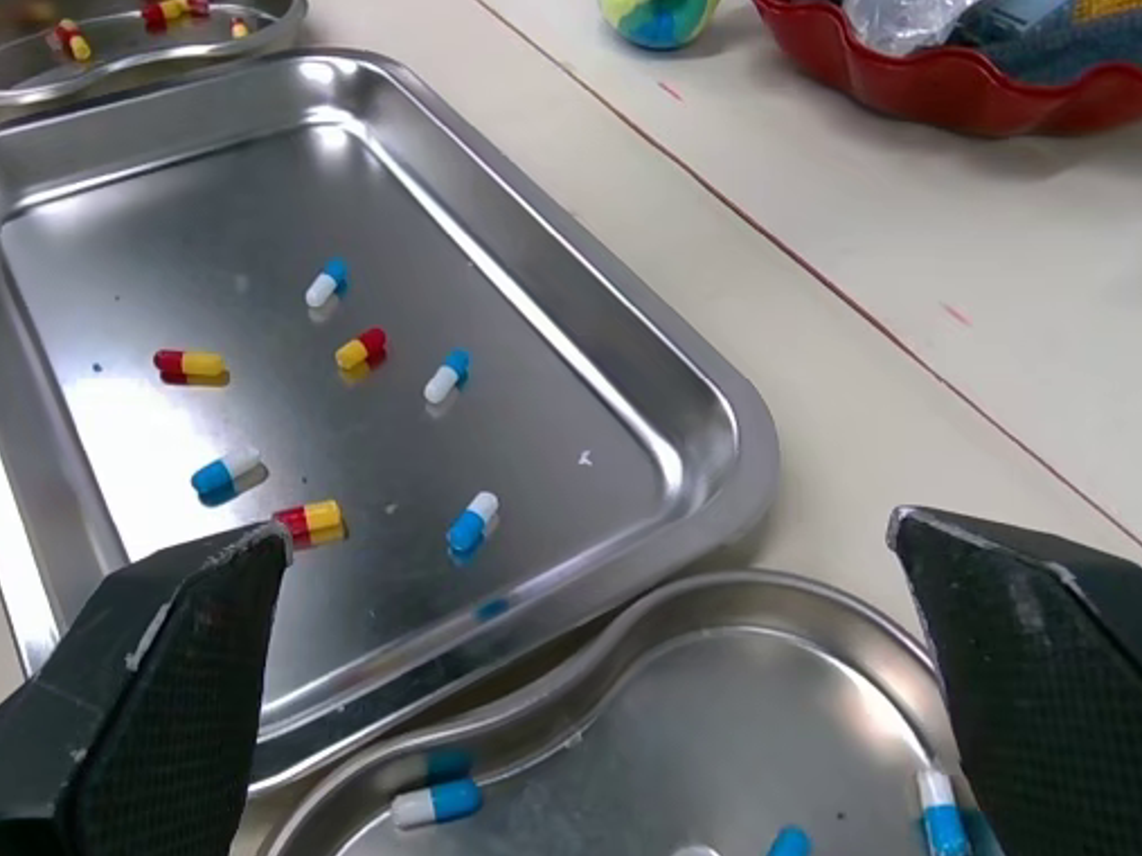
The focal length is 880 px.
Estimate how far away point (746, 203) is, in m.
0.356
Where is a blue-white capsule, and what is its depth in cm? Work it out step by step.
Position in the image: (442, 803)
Edges: (393, 815), (481, 793)
Apparent span = √((481 - 393)² + (815 - 793)²) = 91 px
Real span ≈ 2.0 cm
Depth = focal length × real span / apparent span = 880 × 2.0 / 91 = 19.3 cm
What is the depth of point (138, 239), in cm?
34.0
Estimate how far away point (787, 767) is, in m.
0.210
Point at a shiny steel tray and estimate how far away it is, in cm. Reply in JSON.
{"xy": [116, 228], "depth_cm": 34.4}
